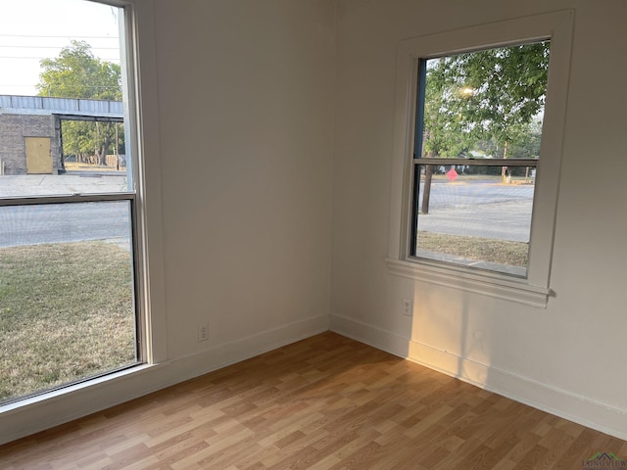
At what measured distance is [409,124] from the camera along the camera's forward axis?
10.5ft

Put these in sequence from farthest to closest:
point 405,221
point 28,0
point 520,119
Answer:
point 405,221 > point 520,119 > point 28,0

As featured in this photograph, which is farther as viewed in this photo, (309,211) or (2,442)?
(309,211)

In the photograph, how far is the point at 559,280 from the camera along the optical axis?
2631 mm

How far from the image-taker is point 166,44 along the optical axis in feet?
8.71

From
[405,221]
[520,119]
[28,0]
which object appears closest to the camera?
[28,0]

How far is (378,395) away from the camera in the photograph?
9.43 feet

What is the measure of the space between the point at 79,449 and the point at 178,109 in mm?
1860

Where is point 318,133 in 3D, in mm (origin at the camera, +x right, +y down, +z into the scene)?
(41, -767, 3596)

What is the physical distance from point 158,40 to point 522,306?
257 centimetres

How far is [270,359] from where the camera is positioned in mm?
3320

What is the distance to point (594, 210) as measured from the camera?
2486mm

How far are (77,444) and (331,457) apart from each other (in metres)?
1.24

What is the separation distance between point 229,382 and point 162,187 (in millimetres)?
1274

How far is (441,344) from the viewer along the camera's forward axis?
3.20m

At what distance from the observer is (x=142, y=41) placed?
2547 mm

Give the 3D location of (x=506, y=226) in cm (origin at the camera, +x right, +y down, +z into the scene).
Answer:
(116, -5, 288)

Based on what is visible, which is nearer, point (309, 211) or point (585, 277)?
point (585, 277)

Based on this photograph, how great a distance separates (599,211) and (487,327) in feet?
3.09

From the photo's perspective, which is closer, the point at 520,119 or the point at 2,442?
the point at 2,442

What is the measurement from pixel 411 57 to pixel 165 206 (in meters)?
1.85

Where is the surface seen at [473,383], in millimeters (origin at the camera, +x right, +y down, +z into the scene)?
(1019, 944, 3023)

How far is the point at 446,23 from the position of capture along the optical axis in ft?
9.64
